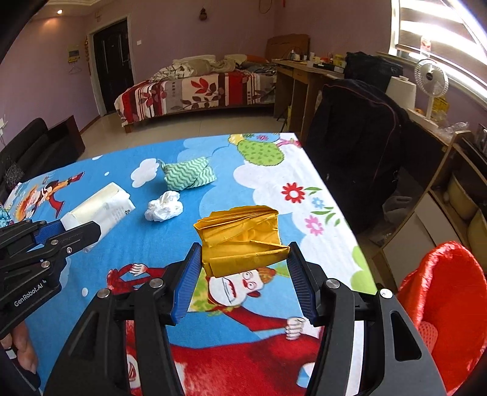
Locate a small crumpled white tissue with one point.
Answer:
[164, 210]
Where in the image do you see the blue cartoon-print tablecloth, and how far from the camera (in cm)?
Answer:
[128, 253], 19.7 cm
is the folded yellow paper packet thinner than 8 cm across
Answer:
yep
Find a crumpled green zigzag-patterned cloth and give the pixel.
Answer:
[189, 174]
